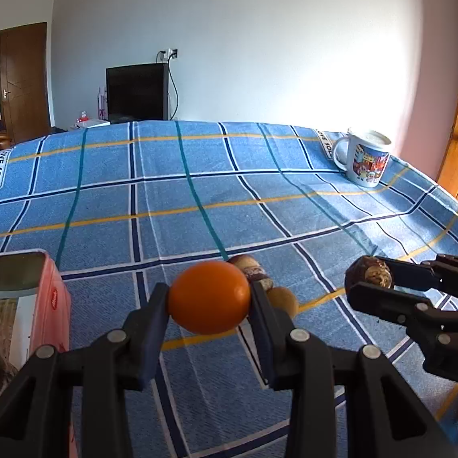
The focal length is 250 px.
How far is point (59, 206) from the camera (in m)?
0.268
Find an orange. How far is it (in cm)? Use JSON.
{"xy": [209, 297], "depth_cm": 10.0}
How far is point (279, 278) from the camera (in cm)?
20.3
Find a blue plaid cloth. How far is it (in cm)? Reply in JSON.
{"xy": [127, 205], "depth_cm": 27.9}
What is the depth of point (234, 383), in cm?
12.8
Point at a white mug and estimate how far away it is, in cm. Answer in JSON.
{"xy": [370, 147], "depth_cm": 34.5}
